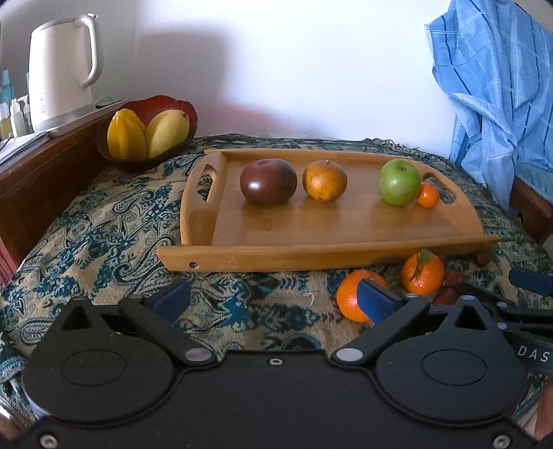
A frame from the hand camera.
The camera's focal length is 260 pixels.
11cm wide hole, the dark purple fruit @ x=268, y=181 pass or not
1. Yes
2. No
1.
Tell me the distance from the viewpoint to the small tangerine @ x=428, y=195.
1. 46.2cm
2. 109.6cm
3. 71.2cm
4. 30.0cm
4.
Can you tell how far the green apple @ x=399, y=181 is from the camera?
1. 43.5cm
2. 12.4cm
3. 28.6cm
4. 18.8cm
3.
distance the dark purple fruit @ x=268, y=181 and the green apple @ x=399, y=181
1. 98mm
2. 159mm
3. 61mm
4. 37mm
2.
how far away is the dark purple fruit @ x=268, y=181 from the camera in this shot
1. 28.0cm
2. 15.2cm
1.
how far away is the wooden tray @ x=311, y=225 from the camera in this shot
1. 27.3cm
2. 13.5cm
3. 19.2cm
1.
